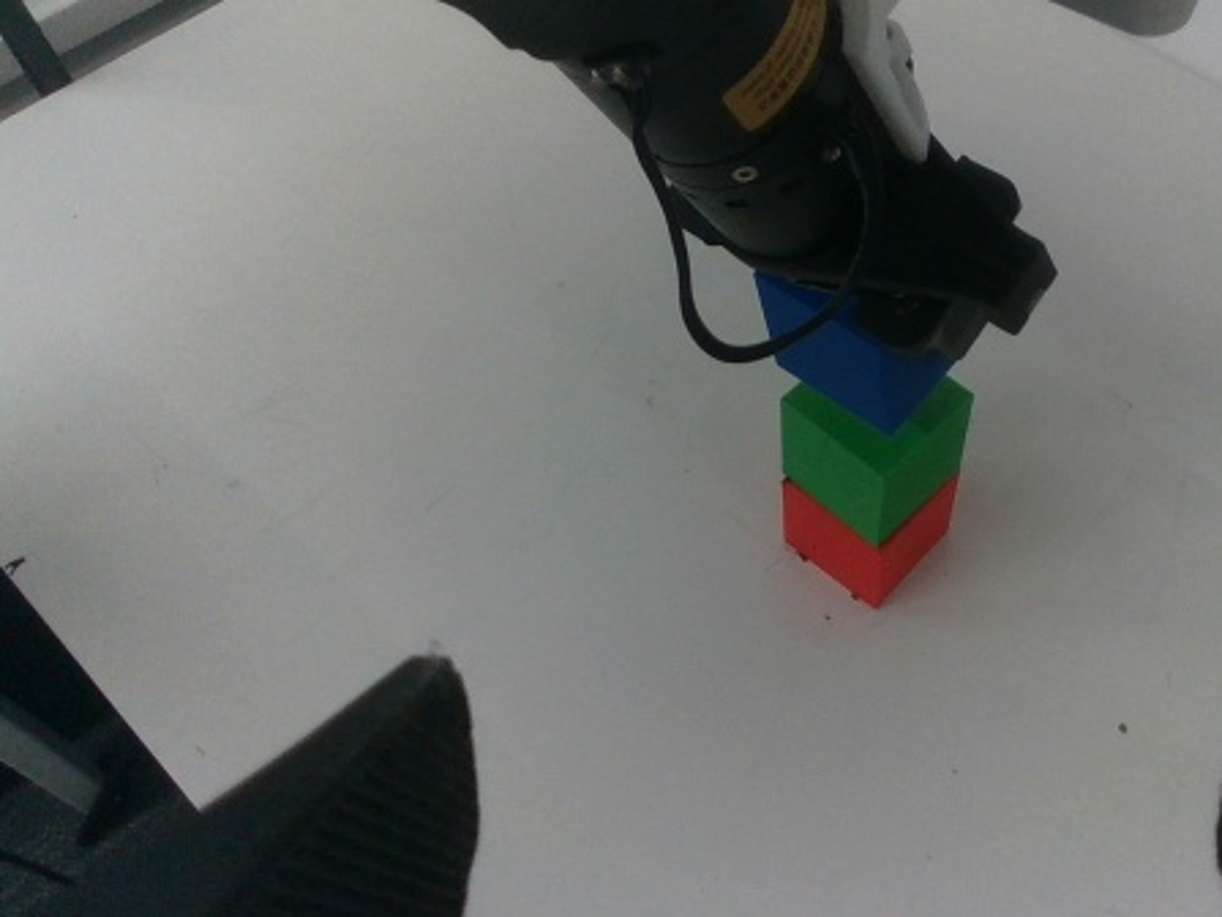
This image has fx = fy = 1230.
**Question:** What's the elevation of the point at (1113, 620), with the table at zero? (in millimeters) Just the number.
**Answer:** 0

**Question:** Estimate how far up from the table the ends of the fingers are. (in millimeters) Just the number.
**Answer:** 352

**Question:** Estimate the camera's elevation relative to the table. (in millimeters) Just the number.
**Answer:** 469

